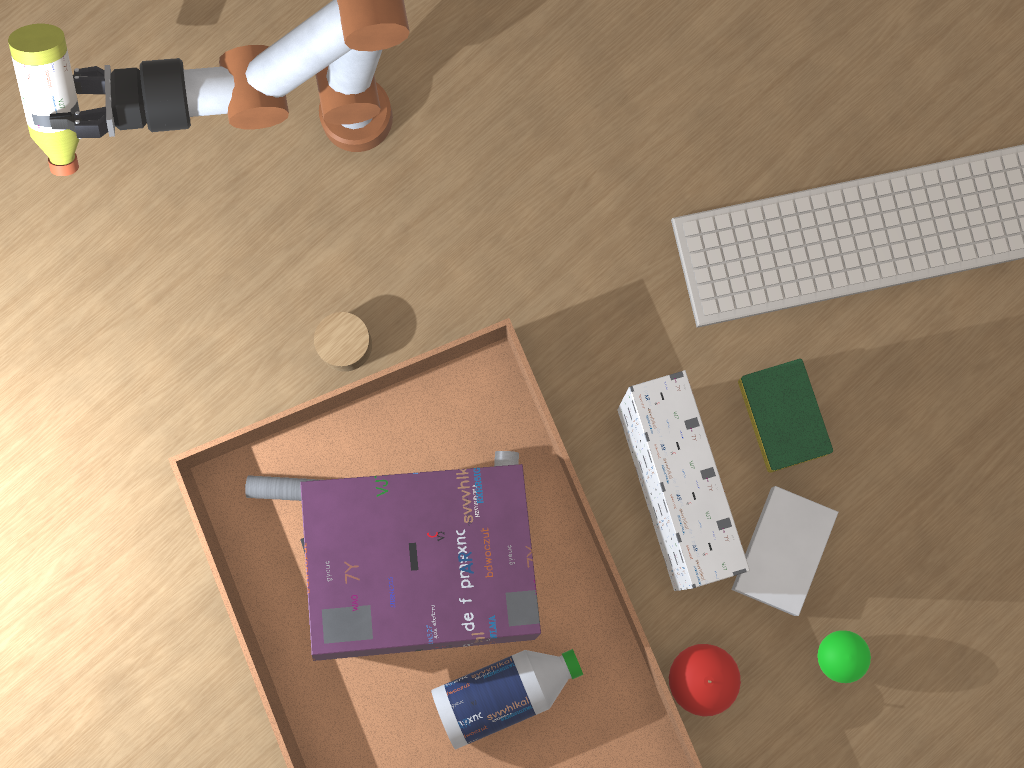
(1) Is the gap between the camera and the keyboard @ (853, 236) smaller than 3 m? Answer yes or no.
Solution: Yes.
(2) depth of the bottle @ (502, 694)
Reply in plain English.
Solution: That's 1.53 m.
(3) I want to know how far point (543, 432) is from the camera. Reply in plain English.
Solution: I'd say 1.65 m.
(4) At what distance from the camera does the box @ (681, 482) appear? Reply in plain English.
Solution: Roughly 1.47 m.
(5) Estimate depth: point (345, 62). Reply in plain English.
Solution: It's 1.49 m away.
